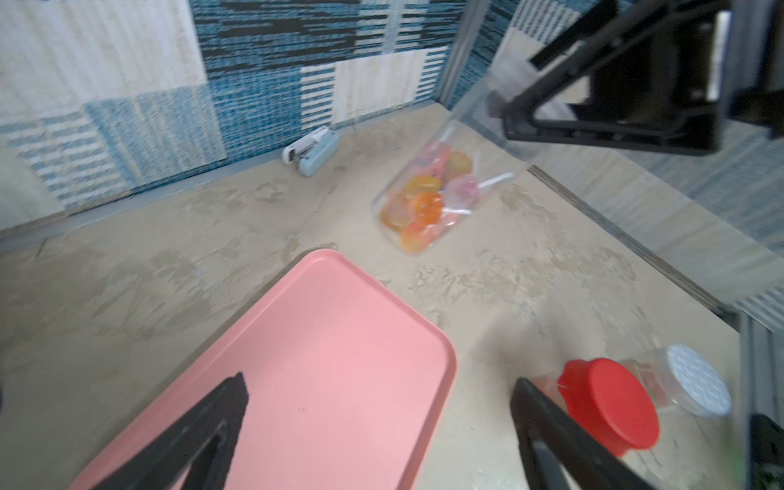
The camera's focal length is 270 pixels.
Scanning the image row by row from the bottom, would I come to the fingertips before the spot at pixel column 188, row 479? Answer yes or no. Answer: no
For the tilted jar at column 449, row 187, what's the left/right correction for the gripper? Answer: right 0.046 m
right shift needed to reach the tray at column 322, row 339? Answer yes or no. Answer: no
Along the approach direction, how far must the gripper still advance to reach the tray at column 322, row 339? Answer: roughly 0.159 m
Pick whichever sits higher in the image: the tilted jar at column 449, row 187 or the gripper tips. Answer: the tilted jar at column 449, row 187
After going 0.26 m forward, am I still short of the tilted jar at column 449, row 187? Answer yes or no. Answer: no
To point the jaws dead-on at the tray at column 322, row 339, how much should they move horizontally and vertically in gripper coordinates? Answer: left 0.062 m; down 0.142 m
